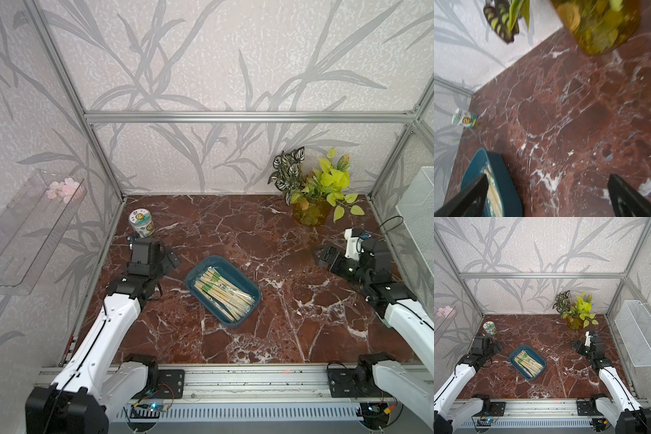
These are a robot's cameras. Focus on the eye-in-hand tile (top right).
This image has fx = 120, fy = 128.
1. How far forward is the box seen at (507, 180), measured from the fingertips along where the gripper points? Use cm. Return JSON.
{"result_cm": 14.7}
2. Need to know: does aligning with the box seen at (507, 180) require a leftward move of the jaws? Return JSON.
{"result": true}
